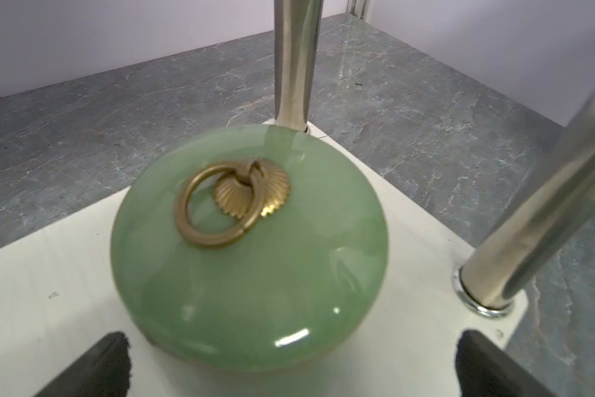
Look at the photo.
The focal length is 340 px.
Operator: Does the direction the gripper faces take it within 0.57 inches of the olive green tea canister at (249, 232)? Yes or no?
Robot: No
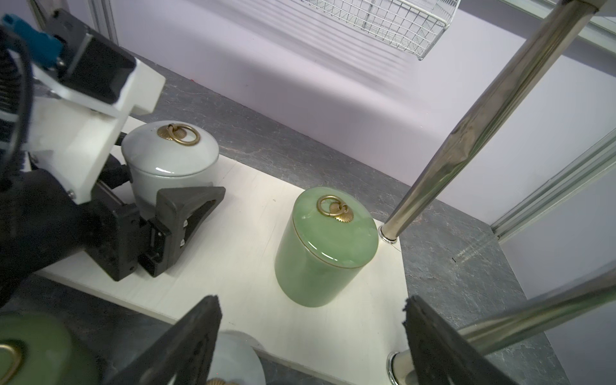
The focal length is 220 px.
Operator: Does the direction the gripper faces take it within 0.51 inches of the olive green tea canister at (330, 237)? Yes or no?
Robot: No
